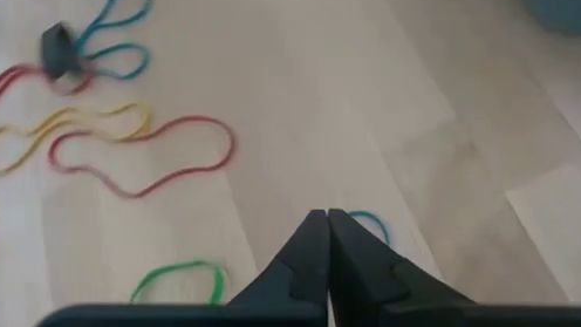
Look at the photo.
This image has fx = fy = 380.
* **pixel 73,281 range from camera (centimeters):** 24.4
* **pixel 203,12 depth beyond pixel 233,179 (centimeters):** 4.9
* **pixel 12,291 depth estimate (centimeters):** 25.3
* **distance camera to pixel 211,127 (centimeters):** 25.5
